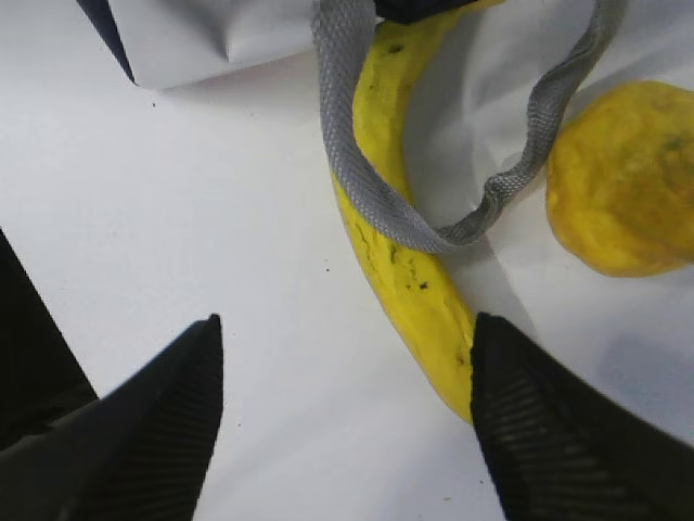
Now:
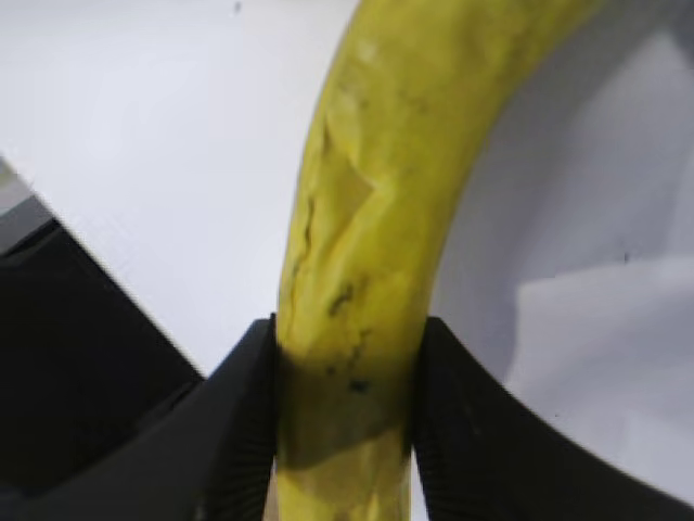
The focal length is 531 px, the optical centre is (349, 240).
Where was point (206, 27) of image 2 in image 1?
[150, 133]
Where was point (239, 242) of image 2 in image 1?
[137, 255]
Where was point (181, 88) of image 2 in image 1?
[125, 160]
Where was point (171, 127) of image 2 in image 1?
[112, 181]
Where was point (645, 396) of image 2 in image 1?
[353, 360]
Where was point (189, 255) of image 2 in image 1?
[99, 260]
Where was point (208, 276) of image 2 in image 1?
[109, 275]
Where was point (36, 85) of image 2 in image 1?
[25, 141]
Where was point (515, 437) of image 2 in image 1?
on the gripper
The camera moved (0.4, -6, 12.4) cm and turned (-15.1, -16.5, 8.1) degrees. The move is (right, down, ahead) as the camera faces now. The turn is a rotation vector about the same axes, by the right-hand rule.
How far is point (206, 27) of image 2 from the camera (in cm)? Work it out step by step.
Match in image 1: (150, 133)
Lens distortion: small
Corrected for the turn = (150, 133) rotated by (15.1, 16.5, -8.1) degrees = (279, 8)
Disparity in x = 279 - 206 = 73 px
Pixels from centre = 279 - 349 = -70 px
Depth = (focal length * move right - pixels from centre * move ahead) / disparity = (531 * 0.4 - (-70) * 12.4) / 73 = (212.4 - (-868)) / 73 = 1080.4 / 73 = 14.8 cm
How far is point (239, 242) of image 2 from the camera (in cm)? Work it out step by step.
Match in image 1: (137, 255)
Lens distortion: small
Corrected for the turn = (137, 255) rotated by (15.1, 16.5, -8.1) degrees = (292, 134)
Disparity in y = 134 - 242 = -108 px
Pixels from centre = 134 - 240 = -106 px
Depth = (focal length * move down - pixels from centre * move ahead) / disparity = (531 * (-6) - (-106) * 12.4) / (-108) = (-3186 - (-1314.4)) / (-108) = -1871.6 / (-108) = 17.3 cm
